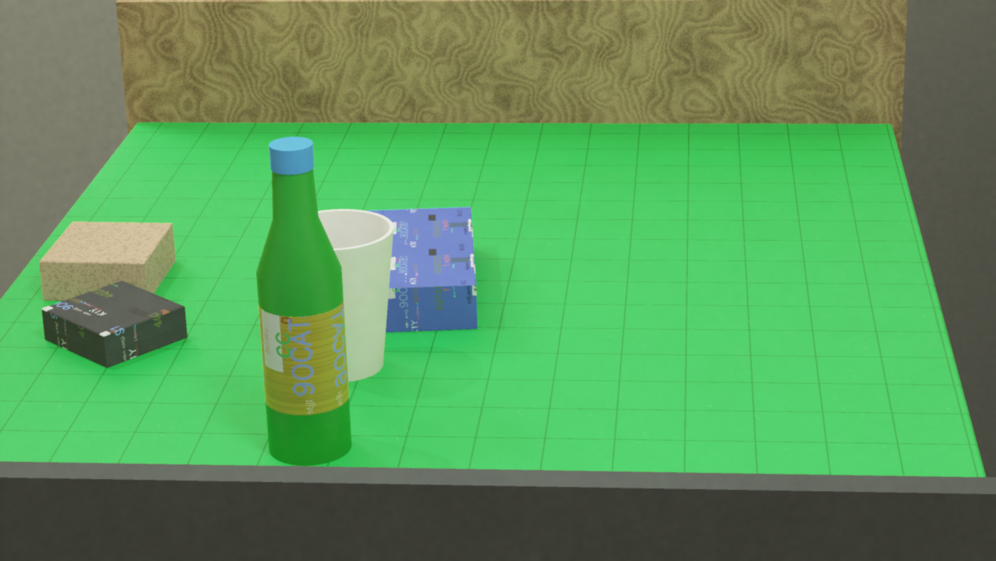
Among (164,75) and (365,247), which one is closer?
(365,247)

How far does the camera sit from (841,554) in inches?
47.26

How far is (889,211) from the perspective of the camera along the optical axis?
6.536ft

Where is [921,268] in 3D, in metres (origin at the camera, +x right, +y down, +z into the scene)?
(0.364, -0.011, 1.860)

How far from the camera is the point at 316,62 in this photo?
7.409 feet

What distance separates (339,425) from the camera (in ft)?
5.061

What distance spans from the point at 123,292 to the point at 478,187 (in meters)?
0.430

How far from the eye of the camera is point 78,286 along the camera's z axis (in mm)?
1833

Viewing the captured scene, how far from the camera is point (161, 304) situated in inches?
69.03

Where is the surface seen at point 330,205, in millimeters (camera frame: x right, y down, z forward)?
(-158, -71, 2045)

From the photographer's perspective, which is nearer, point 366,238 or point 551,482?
point 551,482

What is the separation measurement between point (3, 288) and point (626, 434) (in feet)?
9.139

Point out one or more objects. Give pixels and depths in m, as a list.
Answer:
- bottle (302, 319): 1.499 m

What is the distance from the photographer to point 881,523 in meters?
1.191

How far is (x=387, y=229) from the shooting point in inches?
65.82

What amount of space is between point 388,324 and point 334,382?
0.765ft

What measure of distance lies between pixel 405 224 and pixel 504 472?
0.684 meters

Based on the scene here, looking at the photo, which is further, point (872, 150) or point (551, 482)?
point (872, 150)
